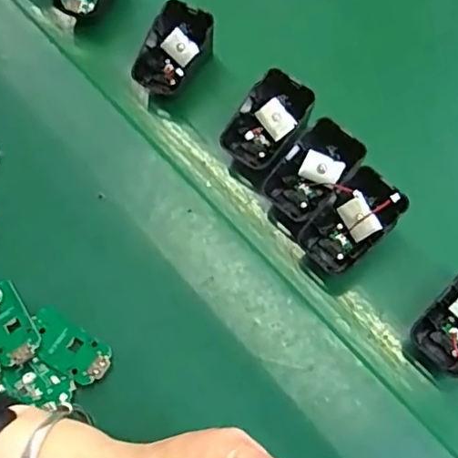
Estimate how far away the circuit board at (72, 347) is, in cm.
37.7
